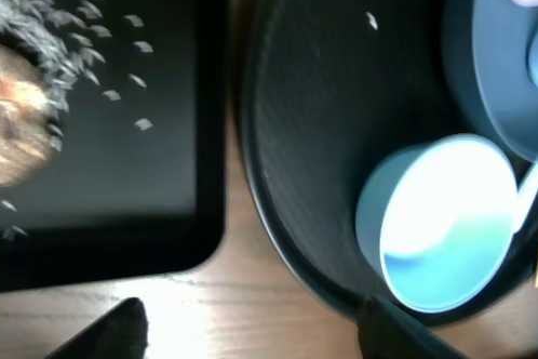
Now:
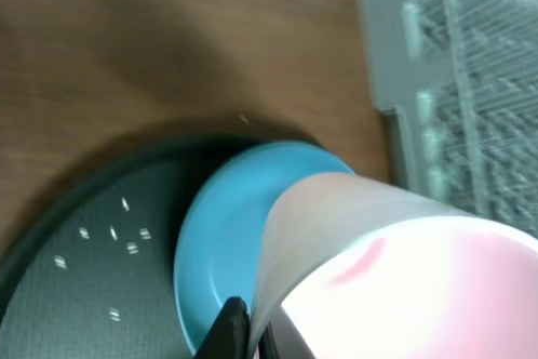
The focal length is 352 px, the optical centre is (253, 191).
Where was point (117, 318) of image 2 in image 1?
[372, 29]
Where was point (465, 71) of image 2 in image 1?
out of view
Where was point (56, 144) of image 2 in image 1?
out of view
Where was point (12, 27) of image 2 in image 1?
out of view
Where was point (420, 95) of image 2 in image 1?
out of view
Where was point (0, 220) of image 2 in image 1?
out of view
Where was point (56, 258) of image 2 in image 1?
out of view
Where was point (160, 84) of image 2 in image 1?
out of view
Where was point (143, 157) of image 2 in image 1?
out of view
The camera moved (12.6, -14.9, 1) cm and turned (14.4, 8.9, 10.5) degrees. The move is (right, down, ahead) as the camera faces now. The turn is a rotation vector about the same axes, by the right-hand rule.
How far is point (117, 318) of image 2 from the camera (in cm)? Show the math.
Same point in image 1: (372, 29)
Lens distortion: small
Corrected for the turn = (372, 29) rotated by (-14.4, -8.9, -10.5) degrees = (287, 118)
Shift in y = 118 − 318 = -200 px
Pixels from centre = 118 − 191 = -73 px
Depth = (focal length × move down − pixels from centre × move ahead) ÷ shift = (352 × (-14.9) − (-73) × 1) ÷ (-200) = (-5244.8 − (-73)) ÷ (-200) = -5171.8 ÷ (-200) = 25.9 cm
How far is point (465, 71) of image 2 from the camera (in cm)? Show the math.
Same point in image 1: out of view, so can't triangulate
Estimated depth ≈ 32.2 cm
